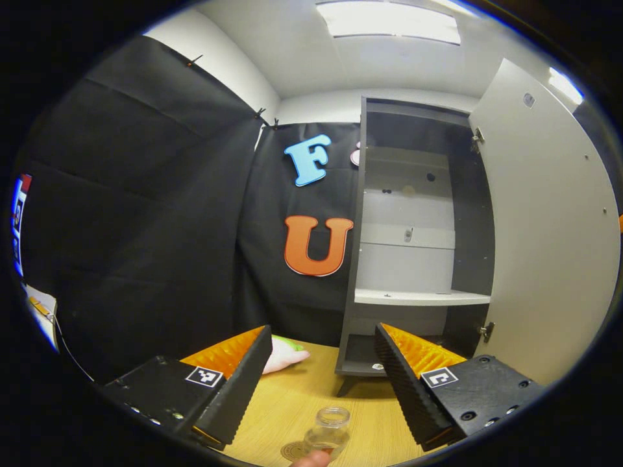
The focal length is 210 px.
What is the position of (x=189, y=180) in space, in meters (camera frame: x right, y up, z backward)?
(-0.496, 0.239, -0.706)

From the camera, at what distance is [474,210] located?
45.5 centimetres

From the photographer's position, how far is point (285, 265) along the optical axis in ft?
2.872

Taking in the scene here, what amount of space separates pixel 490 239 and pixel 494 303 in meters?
0.179

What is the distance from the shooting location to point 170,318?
2.021 feet

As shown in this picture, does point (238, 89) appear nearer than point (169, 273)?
No

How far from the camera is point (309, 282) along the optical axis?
32.80 inches

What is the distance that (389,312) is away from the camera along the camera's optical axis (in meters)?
0.584

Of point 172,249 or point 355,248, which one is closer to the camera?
point 355,248

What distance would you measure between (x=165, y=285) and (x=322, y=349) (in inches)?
26.42

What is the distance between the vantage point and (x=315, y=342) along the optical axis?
0.791 metres

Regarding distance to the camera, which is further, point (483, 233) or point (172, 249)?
point (172, 249)

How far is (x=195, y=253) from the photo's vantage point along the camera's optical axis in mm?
740

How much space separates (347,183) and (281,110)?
4.431 feet

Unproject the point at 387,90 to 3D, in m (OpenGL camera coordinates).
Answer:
(0.640, 1.485, -1.359)

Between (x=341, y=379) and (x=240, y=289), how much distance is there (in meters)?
0.631

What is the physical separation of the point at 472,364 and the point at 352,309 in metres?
0.332

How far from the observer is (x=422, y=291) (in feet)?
1.919

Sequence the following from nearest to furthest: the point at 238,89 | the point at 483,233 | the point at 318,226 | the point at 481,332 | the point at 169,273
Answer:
the point at 481,332, the point at 483,233, the point at 169,273, the point at 318,226, the point at 238,89

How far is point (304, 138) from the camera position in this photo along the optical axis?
40.17 inches

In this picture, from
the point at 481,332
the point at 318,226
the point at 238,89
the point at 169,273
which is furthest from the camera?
the point at 238,89

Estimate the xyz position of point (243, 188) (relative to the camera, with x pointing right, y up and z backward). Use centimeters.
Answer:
(-33.2, 24.7, -95.1)

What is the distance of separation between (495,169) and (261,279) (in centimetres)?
95.6
